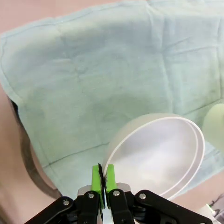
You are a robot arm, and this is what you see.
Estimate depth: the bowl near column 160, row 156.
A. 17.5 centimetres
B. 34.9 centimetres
A
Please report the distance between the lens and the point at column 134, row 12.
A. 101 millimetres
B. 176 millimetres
B
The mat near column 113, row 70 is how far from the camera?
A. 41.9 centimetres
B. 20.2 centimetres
B
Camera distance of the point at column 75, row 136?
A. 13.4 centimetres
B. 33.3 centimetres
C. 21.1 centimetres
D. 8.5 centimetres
C
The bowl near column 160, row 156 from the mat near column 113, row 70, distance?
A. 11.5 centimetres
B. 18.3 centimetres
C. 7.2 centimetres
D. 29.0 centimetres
A
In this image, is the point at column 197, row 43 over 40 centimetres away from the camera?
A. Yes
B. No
B
